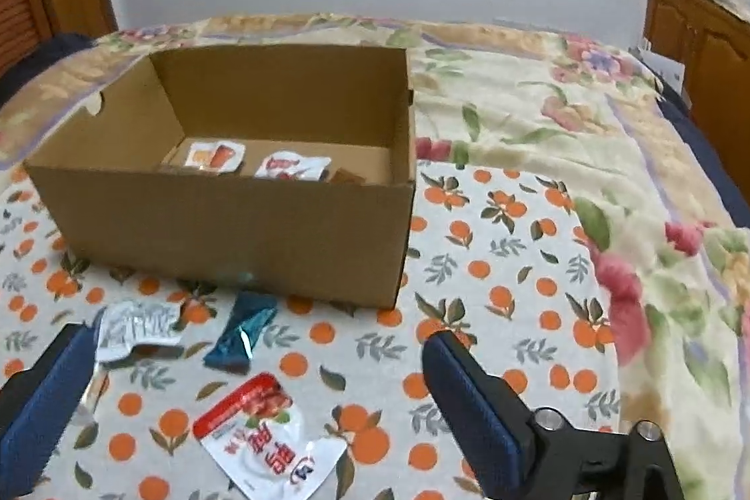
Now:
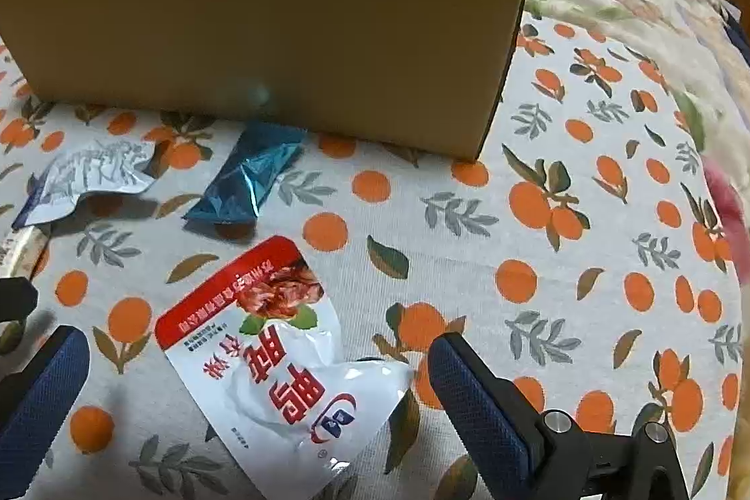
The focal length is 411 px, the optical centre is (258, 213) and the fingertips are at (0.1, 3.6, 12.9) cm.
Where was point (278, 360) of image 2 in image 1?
[269, 441]
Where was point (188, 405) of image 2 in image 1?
[216, 470]
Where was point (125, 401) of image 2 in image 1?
[175, 472]
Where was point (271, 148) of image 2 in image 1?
[257, 312]
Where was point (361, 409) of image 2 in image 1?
[317, 465]
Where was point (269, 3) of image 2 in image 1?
[252, 229]
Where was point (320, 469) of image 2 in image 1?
[296, 498]
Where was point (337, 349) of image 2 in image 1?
[302, 433]
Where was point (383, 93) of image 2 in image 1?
[327, 276]
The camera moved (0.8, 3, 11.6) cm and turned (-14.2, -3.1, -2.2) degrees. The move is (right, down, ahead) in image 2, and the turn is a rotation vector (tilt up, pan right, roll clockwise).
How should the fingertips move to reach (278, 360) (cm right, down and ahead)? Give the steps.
Match in image 1: (269, 441)
Lens distortion: too large to triangulate
Depth ≈ 13.6 cm
Right of the camera ≈ 0.7 cm
Down from the camera ≈ 5.1 cm
Offset = (right, down, depth) - fingertips = (0.7, 5.1, 13.6) - (0.1, 3.6, 12.9) = (0.6, 1.5, 0.7) cm
Between the fingers? maybe
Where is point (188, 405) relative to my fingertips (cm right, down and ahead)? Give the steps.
Match in image 1: (216, 470)
Lens distortion: too large to triangulate
Depth ≈ 14.4 cm
Right of the camera ≈ -2.7 cm
Down from the camera ≈ 7.4 cm
Offset = (right, down, depth) - fingertips = (-2.7, 7.4, 14.4) - (0.1, 3.6, 12.9) = (-2.8, 3.8, 1.5) cm
Between the fingers? no
